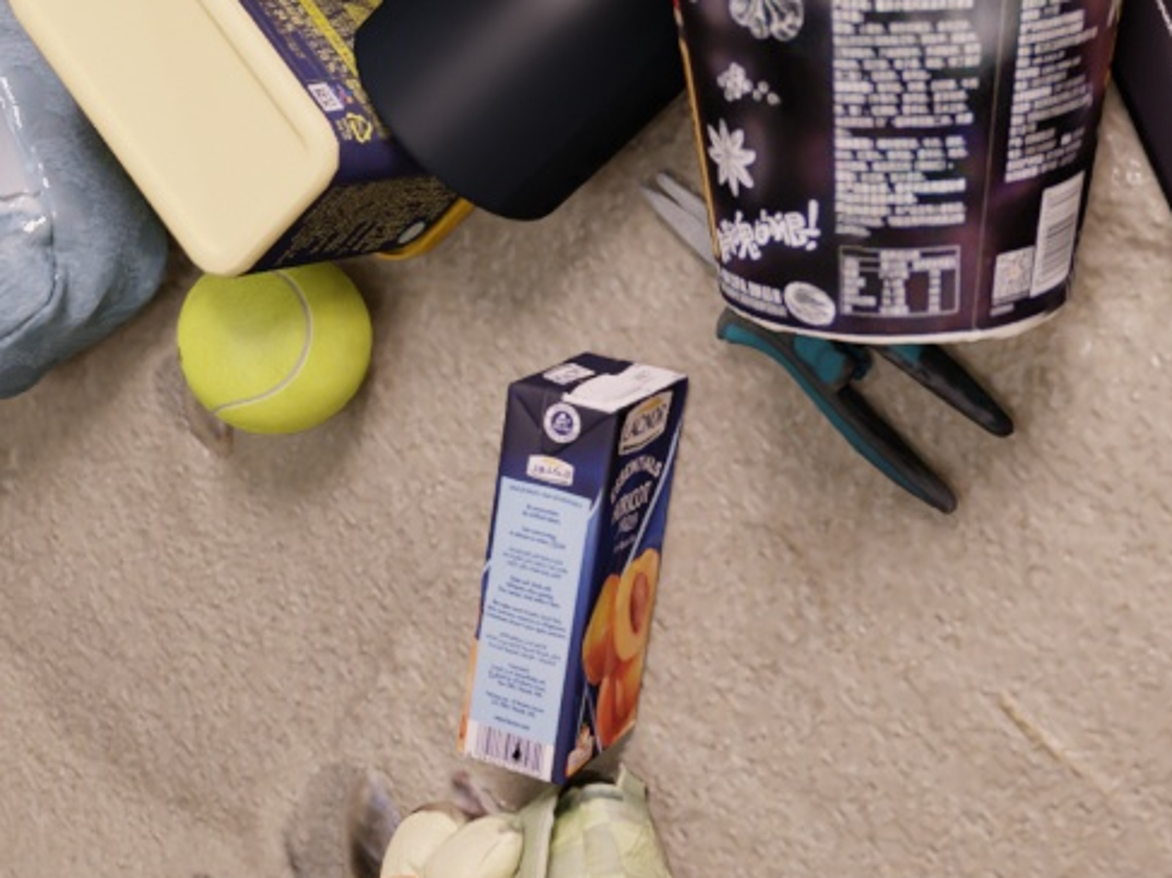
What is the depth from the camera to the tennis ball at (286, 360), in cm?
76.0
